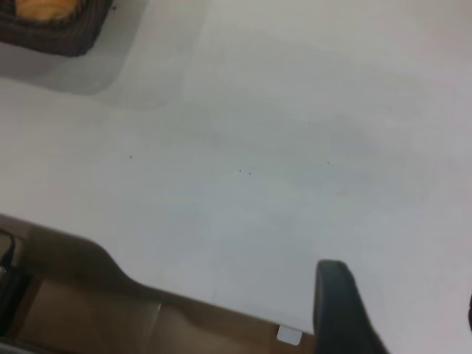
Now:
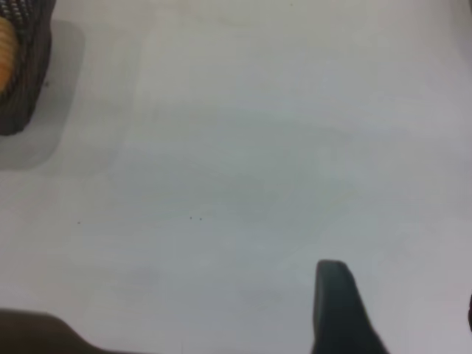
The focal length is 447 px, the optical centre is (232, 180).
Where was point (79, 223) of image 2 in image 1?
[131, 157]
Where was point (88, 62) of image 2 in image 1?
out of view
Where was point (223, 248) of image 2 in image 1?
[269, 206]
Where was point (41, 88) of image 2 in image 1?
[109, 11]
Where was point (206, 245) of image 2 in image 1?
[252, 200]
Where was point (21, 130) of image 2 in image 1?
[84, 53]
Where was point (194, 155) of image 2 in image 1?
[253, 106]
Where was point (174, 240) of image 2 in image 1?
[221, 189]
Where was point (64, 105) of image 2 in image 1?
[129, 32]
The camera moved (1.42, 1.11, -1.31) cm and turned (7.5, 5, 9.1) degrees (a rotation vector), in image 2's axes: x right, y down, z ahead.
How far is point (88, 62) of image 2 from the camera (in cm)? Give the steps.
Same point in image 1: out of view, so can't triangulate
Depth ~ 52.6 cm
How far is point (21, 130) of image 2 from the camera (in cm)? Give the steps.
Same point in image 1: (84, 53)
Lens distortion: small
With the camera's turn undone = (84, 53) rotated by (-7.5, -5, -9.1) degrees = (30, 139)
Shift in x = 30 - 21 = 9 px, too small to triangulate
Depth ~ 47.8 cm
